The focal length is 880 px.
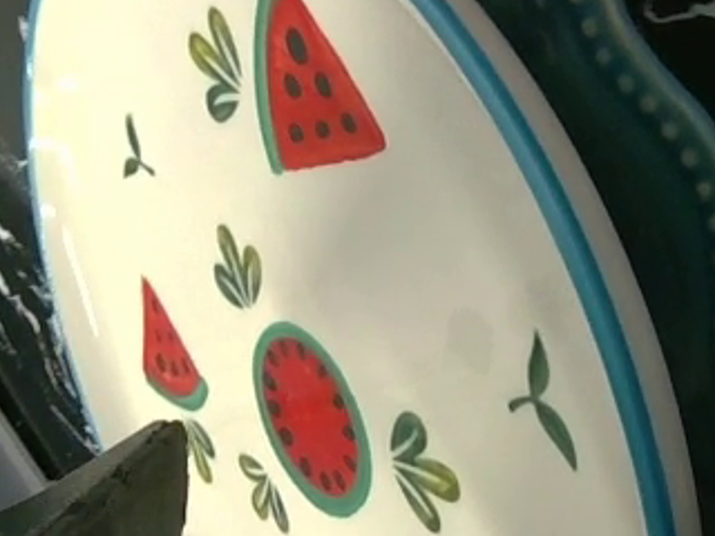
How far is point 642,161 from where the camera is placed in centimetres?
11.0

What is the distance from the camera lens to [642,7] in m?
0.134

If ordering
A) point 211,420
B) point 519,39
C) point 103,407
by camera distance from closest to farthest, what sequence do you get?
point 519,39, point 211,420, point 103,407

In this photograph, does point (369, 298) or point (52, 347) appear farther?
point (52, 347)

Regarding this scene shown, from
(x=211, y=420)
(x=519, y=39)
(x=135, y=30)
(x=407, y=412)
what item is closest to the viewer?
(x=519, y=39)

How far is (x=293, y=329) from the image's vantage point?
0.569 feet

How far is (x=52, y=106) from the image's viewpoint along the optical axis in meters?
0.207

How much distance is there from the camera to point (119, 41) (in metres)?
0.179

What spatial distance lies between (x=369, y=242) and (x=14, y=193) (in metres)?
0.227

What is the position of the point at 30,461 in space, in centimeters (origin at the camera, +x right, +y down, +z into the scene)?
(-16.3, 9.7, 43.9)

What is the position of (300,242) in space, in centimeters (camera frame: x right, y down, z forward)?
(-1.0, -0.4, 16.3)

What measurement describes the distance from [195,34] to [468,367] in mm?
79

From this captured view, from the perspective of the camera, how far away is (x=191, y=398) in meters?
0.214

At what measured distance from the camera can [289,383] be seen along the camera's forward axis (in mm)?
180

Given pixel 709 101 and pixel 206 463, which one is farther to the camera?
pixel 206 463

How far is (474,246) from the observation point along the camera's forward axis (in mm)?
121

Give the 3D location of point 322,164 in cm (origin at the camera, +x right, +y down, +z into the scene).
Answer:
(-0.6, -1.7, 14.9)

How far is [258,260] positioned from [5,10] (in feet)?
0.521

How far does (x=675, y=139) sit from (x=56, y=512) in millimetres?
87

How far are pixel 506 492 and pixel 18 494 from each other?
408 millimetres

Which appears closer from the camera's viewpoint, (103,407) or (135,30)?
(135,30)

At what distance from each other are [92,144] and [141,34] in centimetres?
4.1

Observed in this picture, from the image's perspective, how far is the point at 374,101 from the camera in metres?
0.130
